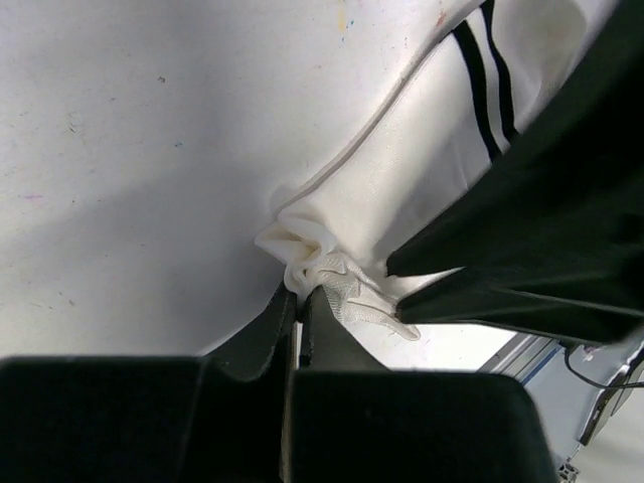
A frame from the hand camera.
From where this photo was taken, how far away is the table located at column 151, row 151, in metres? 0.107 meters
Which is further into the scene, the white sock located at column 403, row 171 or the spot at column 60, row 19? The white sock located at column 403, row 171
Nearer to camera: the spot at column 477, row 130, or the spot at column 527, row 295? The spot at column 527, row 295
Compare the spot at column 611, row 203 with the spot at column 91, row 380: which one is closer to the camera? The spot at column 91, row 380
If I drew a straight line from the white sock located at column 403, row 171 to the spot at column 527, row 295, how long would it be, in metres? 0.069 meters
